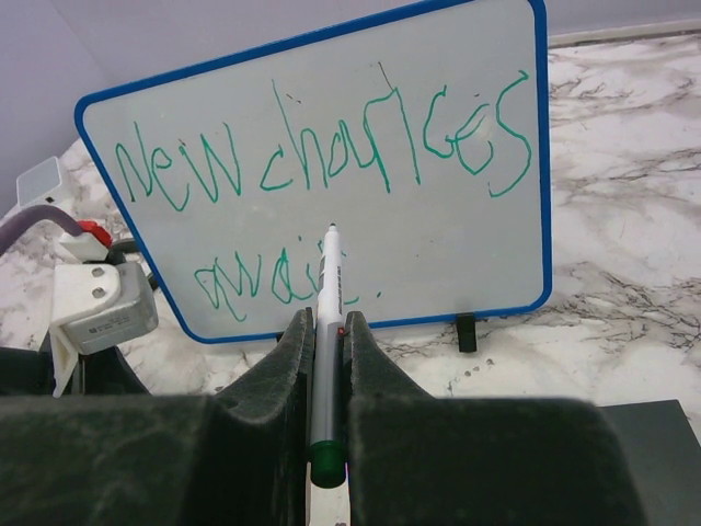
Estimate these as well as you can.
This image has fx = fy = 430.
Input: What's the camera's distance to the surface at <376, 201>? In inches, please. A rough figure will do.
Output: approx. 11 inches
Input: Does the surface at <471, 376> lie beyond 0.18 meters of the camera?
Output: yes
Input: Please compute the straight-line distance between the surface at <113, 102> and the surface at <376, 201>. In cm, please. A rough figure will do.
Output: approx. 18 centimeters
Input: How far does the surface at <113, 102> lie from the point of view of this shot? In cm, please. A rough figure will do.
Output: approx. 28 centimeters
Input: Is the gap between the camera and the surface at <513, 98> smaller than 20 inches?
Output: yes
